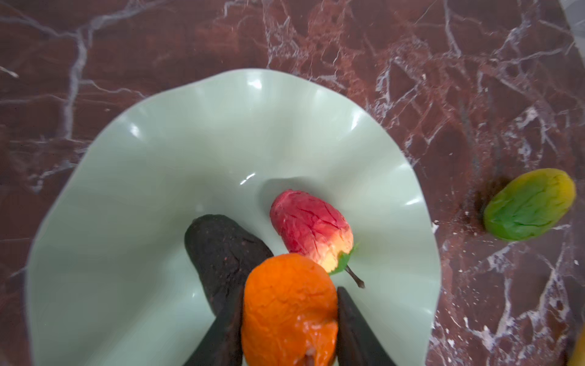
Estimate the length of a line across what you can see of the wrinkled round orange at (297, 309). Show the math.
Physical span ≈ 3.7 cm
Edges: (243, 309), (337, 309)
Span in the image = 337 - 243 = 94 px
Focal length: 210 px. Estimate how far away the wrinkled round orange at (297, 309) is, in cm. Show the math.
Distance from the camera = focal length * physical span / span in the image = 210 * 3.7 / 94 = 8.3 cm
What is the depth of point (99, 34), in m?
0.16
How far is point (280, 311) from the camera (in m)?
0.08
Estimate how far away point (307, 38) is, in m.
0.21
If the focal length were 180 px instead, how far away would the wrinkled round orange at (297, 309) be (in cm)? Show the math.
Distance from the camera = focal length * physical span / span in the image = 180 * 3.7 / 94 = 7.1 cm
